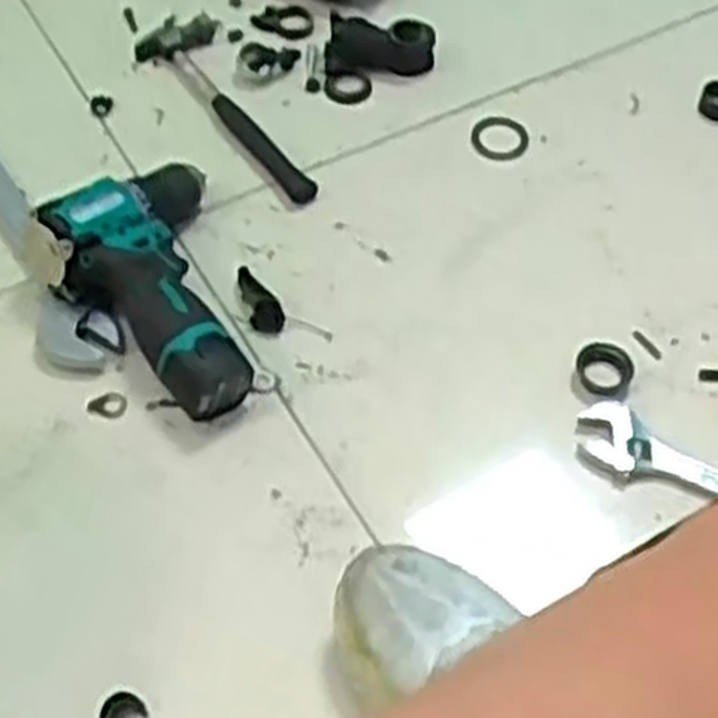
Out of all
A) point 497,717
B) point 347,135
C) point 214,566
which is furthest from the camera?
point 347,135

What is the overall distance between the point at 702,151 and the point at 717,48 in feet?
0.400

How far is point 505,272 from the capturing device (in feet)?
3.007

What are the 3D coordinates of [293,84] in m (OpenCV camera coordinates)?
(-0.058, -0.241, 1.011)

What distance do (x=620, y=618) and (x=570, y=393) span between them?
659mm

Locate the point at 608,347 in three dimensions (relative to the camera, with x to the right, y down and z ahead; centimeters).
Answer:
(18.7, -0.9, 86.4)

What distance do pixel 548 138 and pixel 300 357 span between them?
317 mm

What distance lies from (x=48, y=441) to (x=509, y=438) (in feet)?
1.050

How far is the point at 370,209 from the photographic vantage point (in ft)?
3.071

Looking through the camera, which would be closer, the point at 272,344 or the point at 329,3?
the point at 272,344

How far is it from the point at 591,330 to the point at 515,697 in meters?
0.713

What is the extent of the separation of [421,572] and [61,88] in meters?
0.554

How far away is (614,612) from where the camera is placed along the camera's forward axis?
20.1cm

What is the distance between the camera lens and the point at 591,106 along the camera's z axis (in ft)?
3.369

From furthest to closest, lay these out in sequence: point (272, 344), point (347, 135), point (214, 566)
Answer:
1. point (347, 135)
2. point (272, 344)
3. point (214, 566)

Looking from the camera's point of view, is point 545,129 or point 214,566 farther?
point 545,129

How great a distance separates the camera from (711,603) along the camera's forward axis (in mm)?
192

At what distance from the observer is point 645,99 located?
3.405 ft

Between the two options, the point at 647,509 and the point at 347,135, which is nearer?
the point at 647,509

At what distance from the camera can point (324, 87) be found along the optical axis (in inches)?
39.95

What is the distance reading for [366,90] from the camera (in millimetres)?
1006

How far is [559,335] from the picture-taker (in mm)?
880

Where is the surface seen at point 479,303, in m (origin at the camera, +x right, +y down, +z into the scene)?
(0.094, -0.043, 0.894)
